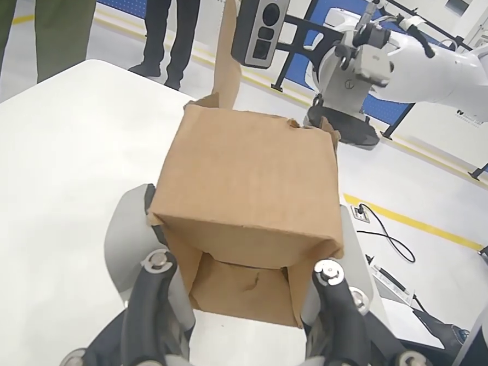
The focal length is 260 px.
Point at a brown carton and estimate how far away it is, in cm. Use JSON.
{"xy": [246, 208], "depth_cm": 10.6}
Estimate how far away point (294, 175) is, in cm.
11.5
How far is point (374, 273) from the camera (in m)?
1.254
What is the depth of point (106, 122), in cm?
41.2
